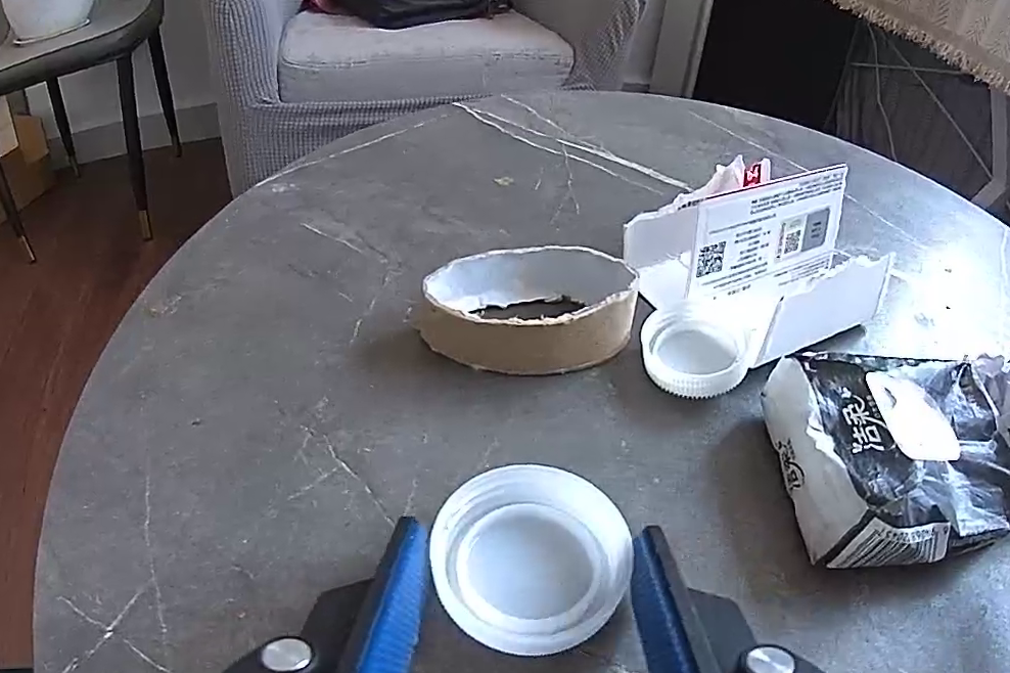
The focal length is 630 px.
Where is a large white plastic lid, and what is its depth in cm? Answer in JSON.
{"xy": [531, 545], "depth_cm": 12.8}
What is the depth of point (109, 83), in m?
1.186
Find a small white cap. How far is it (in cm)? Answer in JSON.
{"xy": [695, 356], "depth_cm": 17.3}
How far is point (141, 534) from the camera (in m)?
0.122
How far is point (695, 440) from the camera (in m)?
0.159
